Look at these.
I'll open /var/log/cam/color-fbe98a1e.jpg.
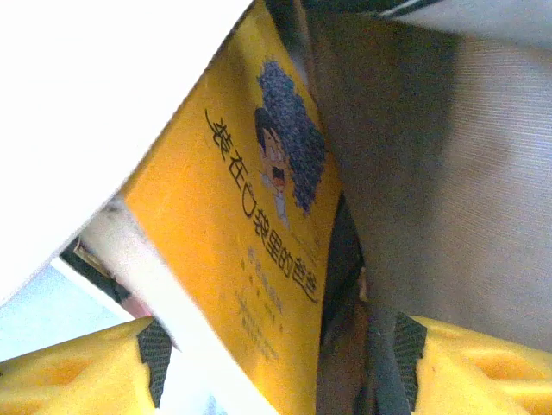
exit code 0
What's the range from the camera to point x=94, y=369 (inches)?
2.5
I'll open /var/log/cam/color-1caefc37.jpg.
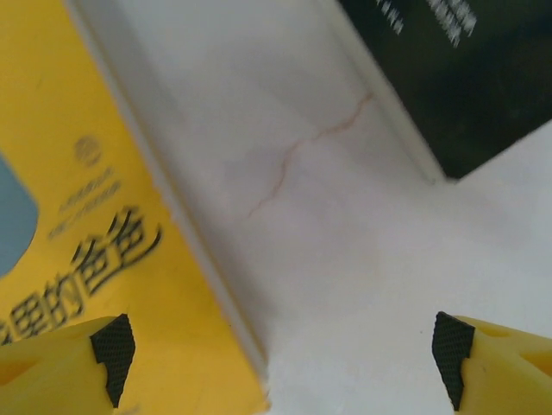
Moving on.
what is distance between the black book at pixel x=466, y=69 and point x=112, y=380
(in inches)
5.7
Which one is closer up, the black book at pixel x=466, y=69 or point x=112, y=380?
point x=112, y=380
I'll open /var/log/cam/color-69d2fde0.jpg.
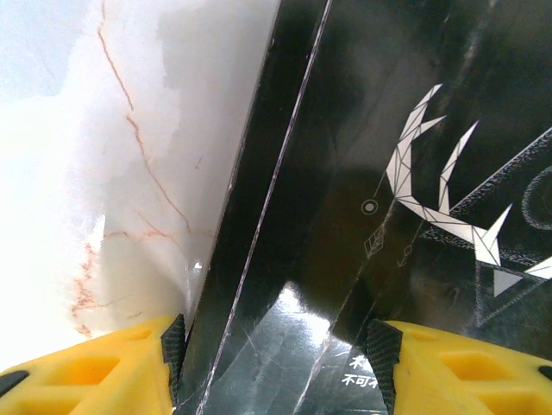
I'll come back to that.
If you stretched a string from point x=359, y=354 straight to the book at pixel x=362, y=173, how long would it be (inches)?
2.2
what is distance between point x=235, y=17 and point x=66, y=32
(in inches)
1.3
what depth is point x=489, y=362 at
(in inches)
2.6
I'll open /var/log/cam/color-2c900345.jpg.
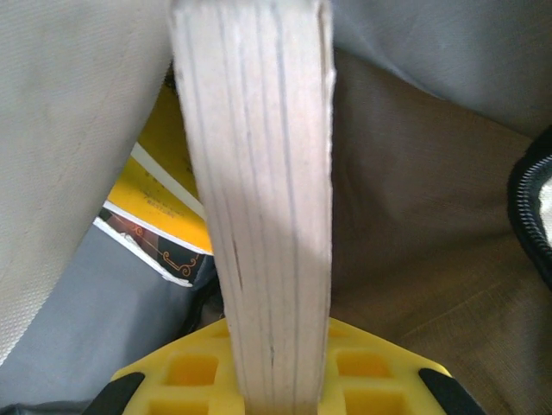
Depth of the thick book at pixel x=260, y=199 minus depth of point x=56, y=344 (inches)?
-6.4
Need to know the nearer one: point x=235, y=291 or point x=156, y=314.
point x=235, y=291
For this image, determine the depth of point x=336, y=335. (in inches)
3.0
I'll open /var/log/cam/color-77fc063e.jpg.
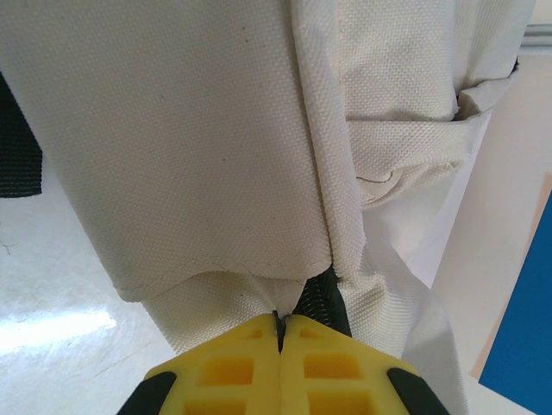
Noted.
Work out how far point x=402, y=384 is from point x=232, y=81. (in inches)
2.7
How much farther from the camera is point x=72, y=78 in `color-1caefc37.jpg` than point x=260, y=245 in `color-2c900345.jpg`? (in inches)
2.4
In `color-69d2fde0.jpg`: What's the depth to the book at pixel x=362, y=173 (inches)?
3.3
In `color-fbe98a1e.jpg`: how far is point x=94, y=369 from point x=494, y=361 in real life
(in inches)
3.2
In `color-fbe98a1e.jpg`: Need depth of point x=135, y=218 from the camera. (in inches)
2.7
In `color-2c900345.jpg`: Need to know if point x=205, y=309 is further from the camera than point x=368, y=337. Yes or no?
Yes.
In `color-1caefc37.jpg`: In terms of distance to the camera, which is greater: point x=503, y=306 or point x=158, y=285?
point x=503, y=306
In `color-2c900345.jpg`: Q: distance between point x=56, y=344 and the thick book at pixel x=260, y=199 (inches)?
8.9
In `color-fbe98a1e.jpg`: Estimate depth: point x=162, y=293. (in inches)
3.2
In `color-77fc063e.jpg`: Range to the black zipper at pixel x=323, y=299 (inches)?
3.6
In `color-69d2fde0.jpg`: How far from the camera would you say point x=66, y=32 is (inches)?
2.6
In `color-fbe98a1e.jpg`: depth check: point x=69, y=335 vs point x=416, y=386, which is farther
point x=69, y=335
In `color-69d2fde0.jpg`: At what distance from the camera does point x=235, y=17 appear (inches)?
2.7
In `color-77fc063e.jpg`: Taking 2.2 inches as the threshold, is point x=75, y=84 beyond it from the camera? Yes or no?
Yes.
